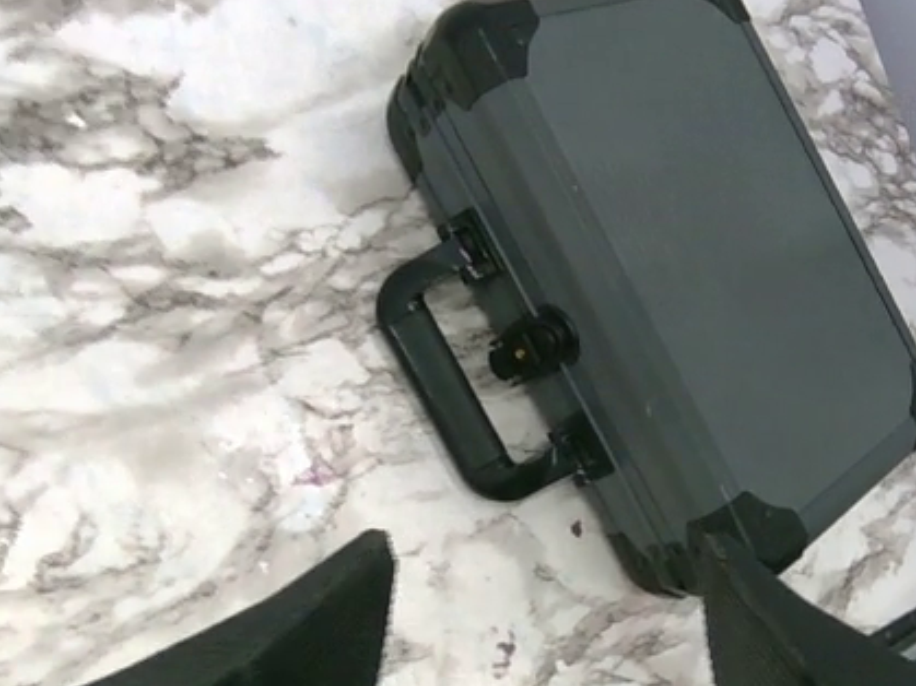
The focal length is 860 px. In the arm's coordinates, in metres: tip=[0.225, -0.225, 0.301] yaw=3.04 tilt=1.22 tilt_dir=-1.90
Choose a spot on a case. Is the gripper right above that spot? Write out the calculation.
Case: pixel (604, 147)
Going straight down, the gripper lands at: (240, 640)
Error right in the image: about 0.127 m
Error up in the image: about 0.236 m
Image right, in the arm's axes = (cos(yaw), sin(yaw)) = (cos(3.04), sin(3.04)) = (-0.995, 0.101)
Image up, in the arm's axes = (-sin(yaw), cos(yaw)) = (-0.101, -0.995)
Move = error right * image right + error up * image up = 0.127 * (-0.995, 0.101) + 0.236 * (-0.101, -0.995) = (-0.150, -0.222) m
Goal = tip + move = (0.225, -0.225) + (-0.150, -0.222) = (0.075, -0.447) m
Length of the move = sqrt((-0.150)^2 + (-0.222)^2) = 0.268 m
Lined up (within 0.02 m)? 0.268 >= 0.02, so no
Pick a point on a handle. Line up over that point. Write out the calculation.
Handle: pixel (492, 475)
Going straight down, the gripper lands at: (240, 640)
Error right in the image: about 0.112 m
Error up in the image: about 0.087 m
Image right, in the arm's axes = (cos(yaw), sin(yaw)) = (cos(3.04), sin(3.04)) = (-0.995, 0.101)
Image up, in the arm's axes = (-sin(yaw), cos(yaw)) = (-0.101, -0.995)
Move = error right * image right + error up * image up = 0.112 * (-0.995, 0.101) + 0.087 * (-0.101, -0.995) = (-0.120, -0.075) m
Goal = tip + move = (0.225, -0.225) + (-0.120, -0.075) = (0.105, -0.300) m
Length of the move = sqrt((-0.120)^2 + (-0.075)^2) = 0.142 m
Lined up before the move (within 0.02 m)? 0.142 >= 0.02, so no
